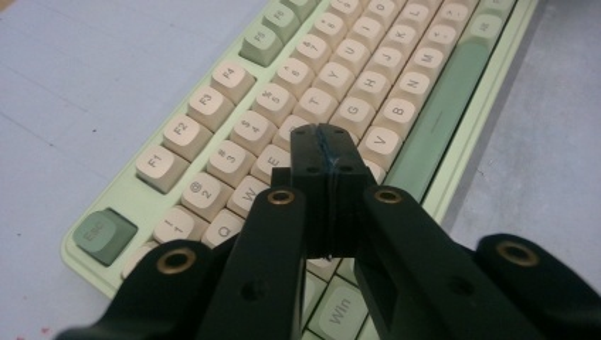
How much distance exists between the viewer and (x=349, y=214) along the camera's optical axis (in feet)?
0.288

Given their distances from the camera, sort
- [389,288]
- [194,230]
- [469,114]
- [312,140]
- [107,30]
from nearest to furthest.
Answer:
[389,288], [312,140], [194,230], [469,114], [107,30]

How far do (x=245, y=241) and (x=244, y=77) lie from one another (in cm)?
11.4

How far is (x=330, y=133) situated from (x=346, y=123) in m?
0.039

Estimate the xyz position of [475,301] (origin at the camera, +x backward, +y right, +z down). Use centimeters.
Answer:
(-5.0, 2.9, 2.1)

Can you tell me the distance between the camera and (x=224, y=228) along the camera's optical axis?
0.129m

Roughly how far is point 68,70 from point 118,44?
40 millimetres

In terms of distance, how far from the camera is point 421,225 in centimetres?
6.7

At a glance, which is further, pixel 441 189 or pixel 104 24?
pixel 104 24

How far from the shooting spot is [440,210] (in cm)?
13.5

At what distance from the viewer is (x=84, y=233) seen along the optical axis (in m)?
0.126

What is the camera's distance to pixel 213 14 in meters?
0.235

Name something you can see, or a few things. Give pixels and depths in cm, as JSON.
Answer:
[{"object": "green Esc key", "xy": [105, 235], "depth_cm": 12.7}, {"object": "mechanical keyboard", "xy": [213, 166], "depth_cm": 13.8}, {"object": "long green space bar", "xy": [444, 106], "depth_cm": 14.7}]

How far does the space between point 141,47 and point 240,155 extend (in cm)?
15.3

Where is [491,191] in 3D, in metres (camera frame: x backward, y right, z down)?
(-0.156, 0.098, 0.011)

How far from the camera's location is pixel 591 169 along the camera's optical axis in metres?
0.156

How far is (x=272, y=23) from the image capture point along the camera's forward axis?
0.169m

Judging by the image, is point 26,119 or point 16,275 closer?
point 16,275
